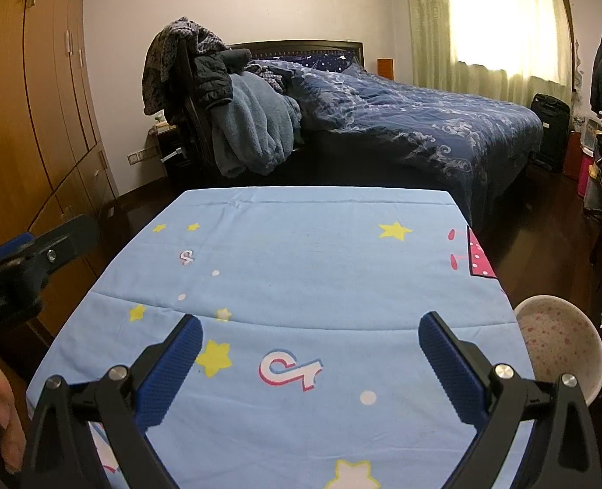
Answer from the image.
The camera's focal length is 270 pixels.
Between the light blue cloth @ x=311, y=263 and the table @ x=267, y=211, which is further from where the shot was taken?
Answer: The table.
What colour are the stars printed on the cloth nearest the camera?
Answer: Mostly yellow
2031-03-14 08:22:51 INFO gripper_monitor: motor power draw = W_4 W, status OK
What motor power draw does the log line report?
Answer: W_4 W
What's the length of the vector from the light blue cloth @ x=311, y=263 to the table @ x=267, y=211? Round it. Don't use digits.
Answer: Sixteen centimetres.
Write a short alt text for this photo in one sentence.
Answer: A gripper's two jaws reach over a cloth-covered surface in a bedroom with an unmade-looking bed behind.
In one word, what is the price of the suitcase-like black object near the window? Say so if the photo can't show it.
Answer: Unknown
